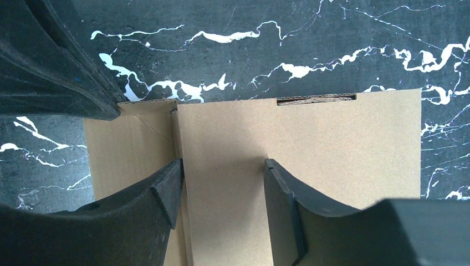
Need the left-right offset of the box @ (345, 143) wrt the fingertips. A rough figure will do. 0.08 meters right, roughly.
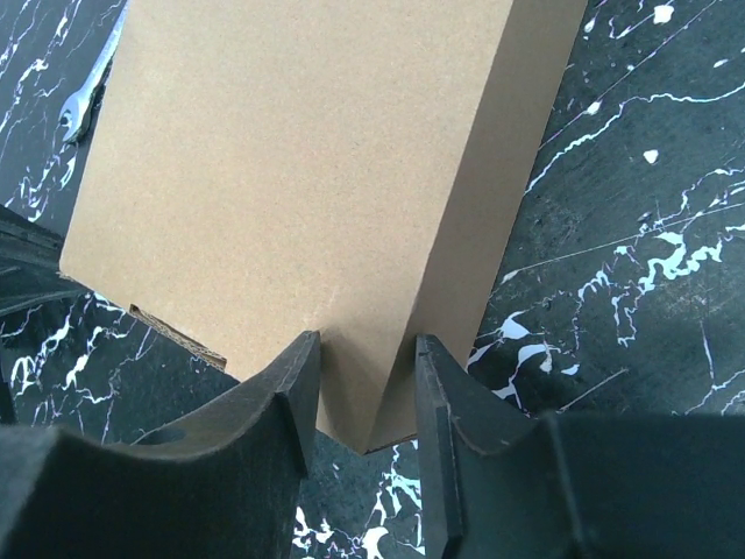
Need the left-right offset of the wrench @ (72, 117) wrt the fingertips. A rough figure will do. 0.22 meters left, roughly.
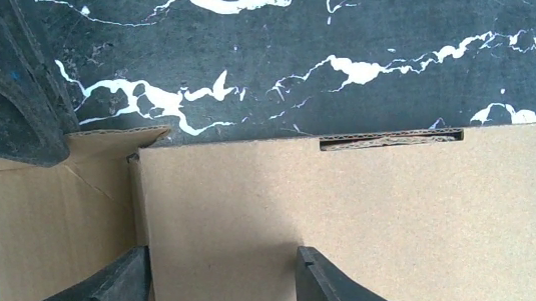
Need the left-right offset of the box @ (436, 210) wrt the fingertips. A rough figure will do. 0.08 meters right, roughly.
